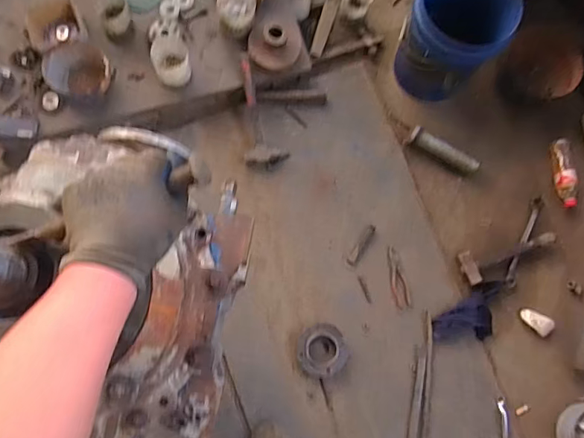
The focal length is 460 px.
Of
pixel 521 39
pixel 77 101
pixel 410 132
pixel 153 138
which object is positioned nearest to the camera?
pixel 153 138

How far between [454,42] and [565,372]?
1051 millimetres

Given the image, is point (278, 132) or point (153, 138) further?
point (278, 132)

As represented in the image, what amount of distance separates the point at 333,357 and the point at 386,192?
54.6 cm

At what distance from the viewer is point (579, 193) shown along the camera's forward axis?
5.029ft

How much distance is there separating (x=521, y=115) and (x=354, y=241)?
0.660 m

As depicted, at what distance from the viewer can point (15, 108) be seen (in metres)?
1.346

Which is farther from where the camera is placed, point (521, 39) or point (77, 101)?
point (521, 39)

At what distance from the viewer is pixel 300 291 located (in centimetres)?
138.8

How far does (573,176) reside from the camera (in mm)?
1488

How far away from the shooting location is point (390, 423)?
1312mm

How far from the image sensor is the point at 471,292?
55.40 inches

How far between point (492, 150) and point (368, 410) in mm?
902

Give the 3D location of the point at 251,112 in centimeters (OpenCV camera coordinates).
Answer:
(-12.8, -33.1, 145.7)

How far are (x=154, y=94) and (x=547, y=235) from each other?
129.3 cm

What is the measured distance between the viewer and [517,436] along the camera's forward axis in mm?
1389

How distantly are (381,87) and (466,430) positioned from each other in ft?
3.612

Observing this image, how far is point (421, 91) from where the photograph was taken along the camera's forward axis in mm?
1492

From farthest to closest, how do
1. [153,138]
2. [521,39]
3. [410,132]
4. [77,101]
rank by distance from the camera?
1. [521,39]
2. [410,132]
3. [77,101]
4. [153,138]

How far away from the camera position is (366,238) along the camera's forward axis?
4.729 ft

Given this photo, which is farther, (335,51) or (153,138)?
(335,51)

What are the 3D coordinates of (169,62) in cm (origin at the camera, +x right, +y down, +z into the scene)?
(-36.9, -46.8, 140.3)

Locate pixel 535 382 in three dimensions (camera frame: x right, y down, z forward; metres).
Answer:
(0.748, 0.505, 1.412)
